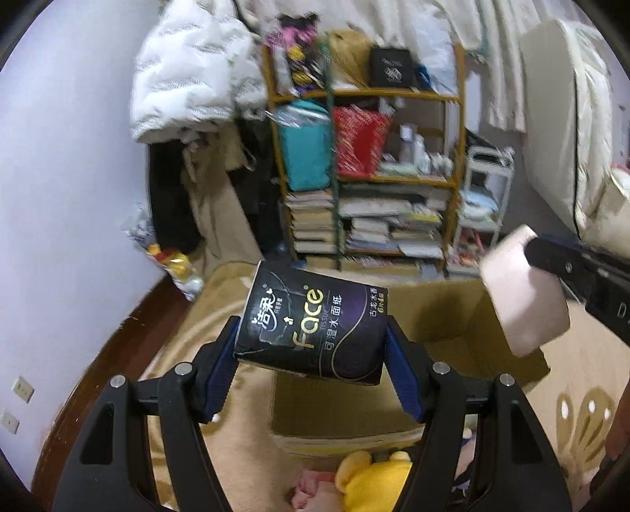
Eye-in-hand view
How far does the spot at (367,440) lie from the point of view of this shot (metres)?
The spot at (367,440) sits about 0.127 m away.

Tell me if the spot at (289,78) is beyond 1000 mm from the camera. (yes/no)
No.

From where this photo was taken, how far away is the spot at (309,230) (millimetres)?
Maybe 1002 mm.

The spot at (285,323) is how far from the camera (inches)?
I'd estimate 3.8 in.

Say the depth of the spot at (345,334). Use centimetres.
I'd say 9.8 cm.

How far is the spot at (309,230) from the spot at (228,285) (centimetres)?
It comes to 58.4 cm.

